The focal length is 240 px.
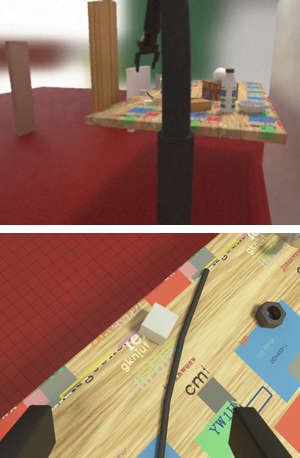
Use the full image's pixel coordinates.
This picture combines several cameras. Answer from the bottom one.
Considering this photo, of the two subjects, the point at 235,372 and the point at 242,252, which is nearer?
the point at 235,372

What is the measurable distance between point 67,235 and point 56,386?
927 millimetres

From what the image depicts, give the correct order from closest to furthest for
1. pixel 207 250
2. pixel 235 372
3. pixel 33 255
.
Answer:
pixel 235 372, pixel 207 250, pixel 33 255

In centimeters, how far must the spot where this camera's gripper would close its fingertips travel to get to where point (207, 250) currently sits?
24.6

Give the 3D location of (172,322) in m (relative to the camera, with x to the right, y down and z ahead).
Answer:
(0.021, -0.022, 0.223)

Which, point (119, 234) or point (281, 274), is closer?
point (281, 274)

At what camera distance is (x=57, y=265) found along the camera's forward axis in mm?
930

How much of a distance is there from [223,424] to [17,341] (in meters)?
0.812

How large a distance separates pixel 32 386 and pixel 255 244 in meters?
0.780

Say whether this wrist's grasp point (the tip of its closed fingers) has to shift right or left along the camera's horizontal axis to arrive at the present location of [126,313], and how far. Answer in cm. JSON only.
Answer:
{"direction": "left", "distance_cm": 2.2}

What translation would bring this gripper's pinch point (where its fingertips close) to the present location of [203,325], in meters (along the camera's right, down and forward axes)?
(0.061, -0.053, 0.160)

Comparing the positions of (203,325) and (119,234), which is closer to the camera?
(203,325)

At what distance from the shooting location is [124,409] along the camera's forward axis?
0.732 ft

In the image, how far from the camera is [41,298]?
887 mm

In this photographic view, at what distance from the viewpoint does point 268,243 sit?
29.7 cm

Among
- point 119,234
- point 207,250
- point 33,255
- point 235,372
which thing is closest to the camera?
point 235,372

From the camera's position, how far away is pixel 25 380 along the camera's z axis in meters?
0.808

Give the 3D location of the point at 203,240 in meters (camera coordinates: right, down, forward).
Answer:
(0.238, -0.465, 1.057)

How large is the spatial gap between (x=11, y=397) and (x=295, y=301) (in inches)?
33.00

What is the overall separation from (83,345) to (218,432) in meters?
0.711

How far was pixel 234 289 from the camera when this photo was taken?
27.3 centimetres

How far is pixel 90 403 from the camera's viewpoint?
220 millimetres

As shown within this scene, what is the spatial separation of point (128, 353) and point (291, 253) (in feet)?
0.791

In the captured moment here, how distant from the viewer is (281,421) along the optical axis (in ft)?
0.791

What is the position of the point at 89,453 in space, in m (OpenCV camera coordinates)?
(-0.053, 0.095, 0.209)

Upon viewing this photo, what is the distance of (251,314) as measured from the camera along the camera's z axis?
0.268m
